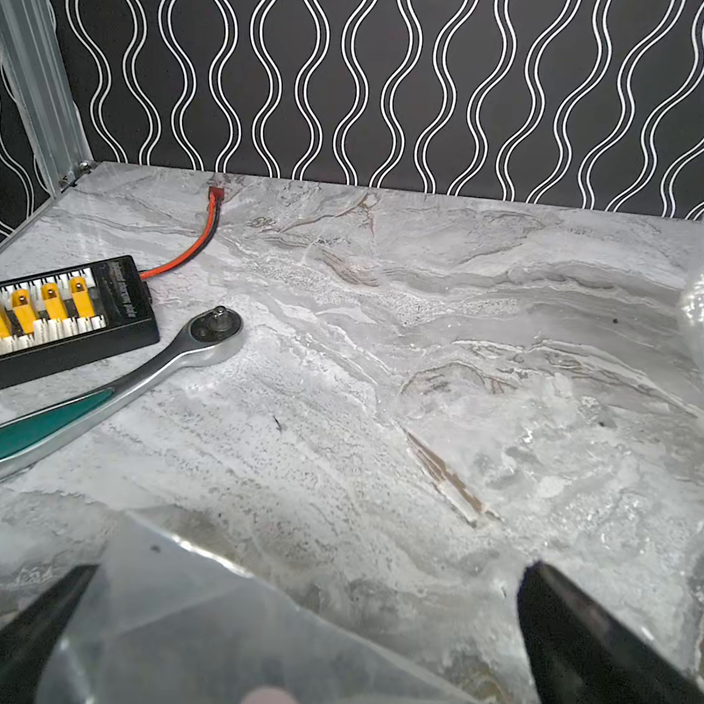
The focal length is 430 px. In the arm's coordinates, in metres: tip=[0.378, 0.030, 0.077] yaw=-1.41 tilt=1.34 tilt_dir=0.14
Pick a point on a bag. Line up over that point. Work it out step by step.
Bag: pixel (176, 650)
Going straight down, the gripper lands at: (302, 687)
Error right in the image ≈ -0.042 m
Error up in the image ≈ 0.009 m
Image right, in the arm's axes = (cos(yaw), sin(yaw)) = (cos(-1.41), sin(-1.41)) = (0.160, -0.987)
Image up, in the arm's axes = (-sin(yaw), cos(yaw)) = (0.987, 0.160)
Move = error right * image right + error up * image up = -0.042 * (0.160, -0.987) + 0.009 * (0.987, 0.160) = (0.002, 0.043) m
New position = tip + move = (0.378, 0.030) + (0.002, 0.043) = (0.380, 0.073) m
Length of the move = sqrt(0.002^2 + 0.043^2) = 0.043 m
Lined up before moving (within 0.02 m)? 0.043 >= 0.02, so no
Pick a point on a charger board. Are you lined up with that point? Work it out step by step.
Charger board: pixel (1, 330)
Going straight down, the gripper lands at: (302, 687)
Error right in the image ≈ -0.159 m
Error up in the image ≈ 0.135 m
Image right, in the arm's axes = (cos(yaw), sin(yaw)) = (cos(-1.41), sin(-1.41)) = (0.160, -0.987)
Image up, in the arm's axes = (-sin(yaw), cos(yaw)) = (0.987, 0.160)
Move = error right * image right + error up * image up = -0.159 * (0.160, -0.987) + 0.135 * (0.987, 0.160) = (0.108, 0.179) m
New position = tip + move = (0.378, 0.030) + (0.108, 0.179) = (0.486, 0.209) m
Length of the move = sqrt(0.108^2 + 0.179^2) = 0.209 m
Lined up (within 0.02 m)? 0.209 >= 0.02, so no
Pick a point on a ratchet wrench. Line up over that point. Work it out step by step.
Ratchet wrench: pixel (82, 411)
Going straight down, the gripper lands at: (302, 687)
Error right in the image ≈ -0.105 m
Error up in the image ≈ 0.095 m
Image right, in the arm's axes = (cos(yaw), sin(yaw)) = (cos(-1.41), sin(-1.41)) = (0.160, -0.987)
Image up, in the arm's axes = (-sin(yaw), cos(yaw)) = (0.987, 0.160)
Move = error right * image right + error up * image up = -0.105 * (0.160, -0.987) + 0.095 * (0.987, 0.160) = (0.077, 0.119) m
New position = tip + move = (0.378, 0.030) + (0.077, 0.119) = (0.455, 0.149) m
Length of the move = sqrt(0.077^2 + 0.119^2) = 0.142 m
Lined up before moving (within 0.02 m)? 0.142 >= 0.02, so no
